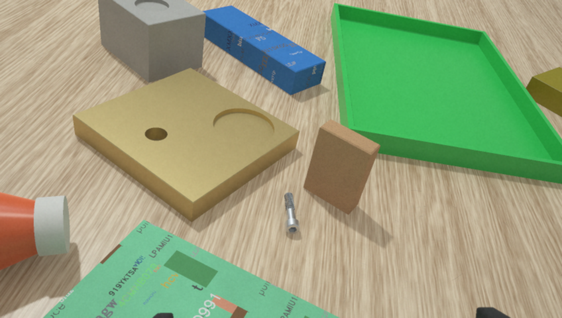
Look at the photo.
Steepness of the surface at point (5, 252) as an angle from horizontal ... 80 degrees
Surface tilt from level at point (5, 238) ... 59 degrees
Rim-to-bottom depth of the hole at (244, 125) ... 0.004 m
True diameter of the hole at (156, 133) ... 0.015 m
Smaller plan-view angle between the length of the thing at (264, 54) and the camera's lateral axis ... 45 degrees
